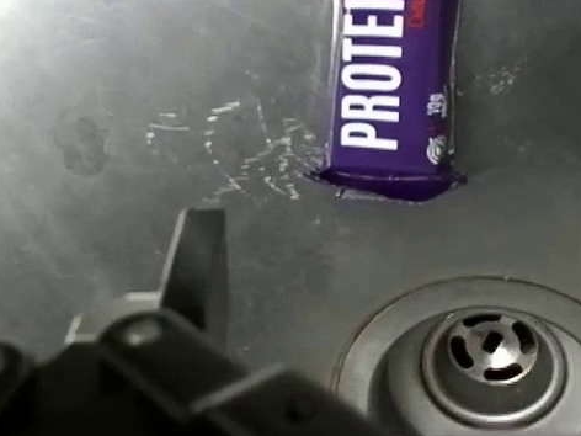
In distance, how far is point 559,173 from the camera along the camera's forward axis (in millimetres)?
283

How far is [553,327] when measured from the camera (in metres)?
0.319

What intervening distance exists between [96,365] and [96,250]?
21.8 centimetres

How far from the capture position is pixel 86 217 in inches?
12.69

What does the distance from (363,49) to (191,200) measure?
8.8cm

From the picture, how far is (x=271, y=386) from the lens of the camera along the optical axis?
0.316ft

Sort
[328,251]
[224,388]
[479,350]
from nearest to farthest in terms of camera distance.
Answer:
[224,388] < [328,251] < [479,350]

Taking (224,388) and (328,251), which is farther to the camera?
(328,251)

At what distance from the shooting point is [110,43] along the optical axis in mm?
293

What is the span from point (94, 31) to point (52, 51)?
0.017 meters

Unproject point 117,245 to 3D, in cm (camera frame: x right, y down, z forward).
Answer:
(-6.2, 1.0, 32.5)

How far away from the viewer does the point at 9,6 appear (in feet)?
0.961

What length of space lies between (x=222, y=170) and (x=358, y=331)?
0.252ft

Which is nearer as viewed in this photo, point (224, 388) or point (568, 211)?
point (224, 388)

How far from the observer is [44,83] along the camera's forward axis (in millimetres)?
303

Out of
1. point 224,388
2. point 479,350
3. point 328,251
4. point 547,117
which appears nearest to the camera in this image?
point 224,388

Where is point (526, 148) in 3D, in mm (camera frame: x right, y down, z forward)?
(74, -22, 281)

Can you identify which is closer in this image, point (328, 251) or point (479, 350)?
point (328, 251)

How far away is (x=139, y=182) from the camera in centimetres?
31.3

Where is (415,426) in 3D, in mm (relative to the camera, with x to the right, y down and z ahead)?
(50, 82, 366)

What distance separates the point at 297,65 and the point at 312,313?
0.091m

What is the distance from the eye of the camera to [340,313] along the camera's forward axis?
322 mm
